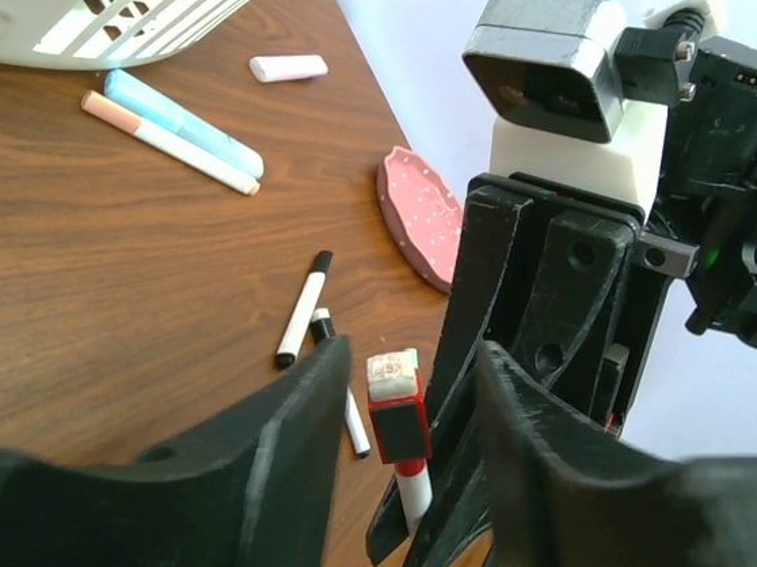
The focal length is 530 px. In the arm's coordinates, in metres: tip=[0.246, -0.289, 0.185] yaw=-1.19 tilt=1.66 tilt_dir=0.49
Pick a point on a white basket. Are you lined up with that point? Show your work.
White basket: pixel (84, 2)
Where the gripper would land if lowered straight down: (85, 528)
Offset right in the picture ~ -0.140 m
Offset up in the picture ~ 0.188 m
Picture right, in the arm's axes = (cos(yaw), sin(yaw)) = (cos(-1.19), sin(-1.19)) = (0.372, -0.928)
Picture up, in the arm's axes = (-sin(yaw), cos(yaw)) = (0.928, 0.372)
Move = offset right * picture right + offset up * picture up = -0.140 * (0.372, -0.928) + 0.188 * (0.928, 0.372) = (0.122, 0.200) m
New position = tip + move = (0.246, -0.289) + (0.122, 0.200) = (0.368, -0.089) m
Length of the move = sqrt(0.122**2 + 0.200**2) = 0.234 m
Lined up (within 0.02 m)? 0.234 >= 0.02, so no
